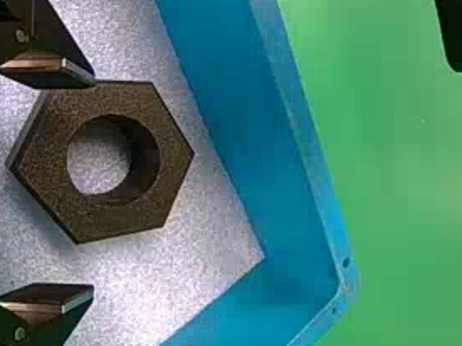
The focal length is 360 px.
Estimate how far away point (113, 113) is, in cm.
20.1
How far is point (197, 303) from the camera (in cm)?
29.0
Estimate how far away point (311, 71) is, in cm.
35.7
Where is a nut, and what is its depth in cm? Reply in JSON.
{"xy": [172, 153], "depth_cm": 22.5}
